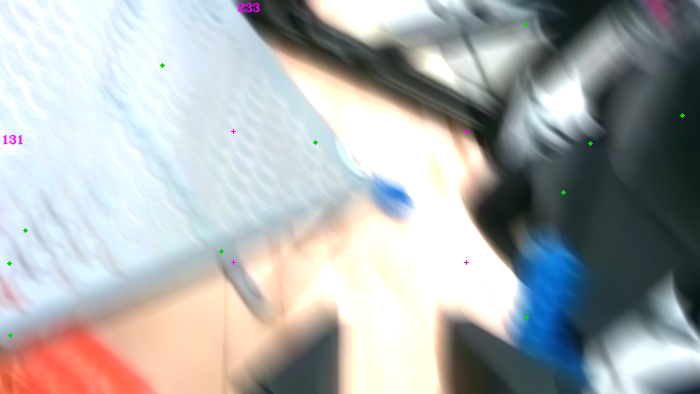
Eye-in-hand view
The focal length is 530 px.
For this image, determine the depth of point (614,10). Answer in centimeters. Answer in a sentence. I'd estimate 59.5 centimeters.
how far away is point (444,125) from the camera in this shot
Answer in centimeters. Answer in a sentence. The camera is 68.3 centimeters from point (444,125).
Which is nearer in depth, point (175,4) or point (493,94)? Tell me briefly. point (175,4)
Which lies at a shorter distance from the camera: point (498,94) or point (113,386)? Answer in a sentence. That would be point (113,386).
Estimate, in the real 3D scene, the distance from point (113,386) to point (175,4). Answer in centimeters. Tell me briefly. Looks like 19.0 centimeters.
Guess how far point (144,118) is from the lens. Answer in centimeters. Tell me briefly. Maybe 21.5 centimeters.
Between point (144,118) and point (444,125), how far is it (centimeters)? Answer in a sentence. The distance is about 51.3 centimeters.
